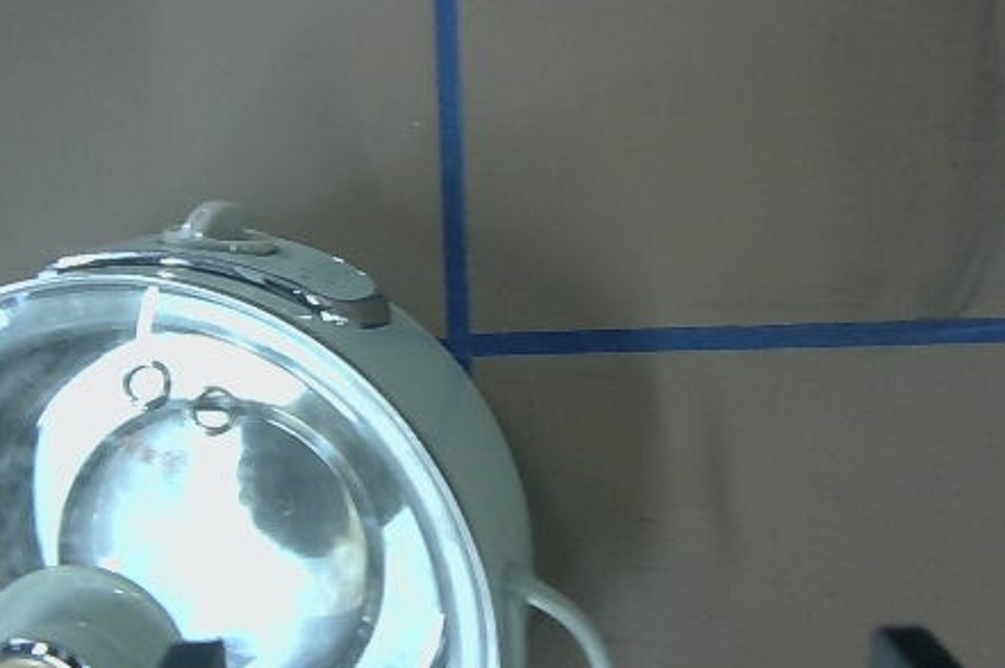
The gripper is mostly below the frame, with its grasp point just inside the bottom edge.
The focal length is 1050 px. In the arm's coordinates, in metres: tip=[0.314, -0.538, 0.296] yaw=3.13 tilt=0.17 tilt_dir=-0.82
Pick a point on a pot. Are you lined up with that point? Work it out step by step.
Pot: at (187, 435)
Spot straight below the gripper: (573, 419)
Offset right in the image ~ -0.154 m
Offset up in the image ~ -0.001 m
Image right, in the arm's axes = (cos(yaw), sin(yaw)) = (cos(3.13), sin(3.13)) = (-1.000, 0.012)
Image up, in the arm's axes = (-sin(yaw), cos(yaw)) = (-0.012, -1.000)
Move = offset right * image right + offset up * image up = -0.154 * (-1.000, 0.012) + (-0.001) * (-0.012, -1.000) = (0.154, -0.001) m
Target = tip + move = (0.314, -0.538) + (0.154, -0.001) = (0.468, -0.539) m
Length of the move = sqrt(0.154**2 + (-0.001)**2) = 0.154 m
Lined up (within 0.02 m)? 0.154 >= 0.02, so no
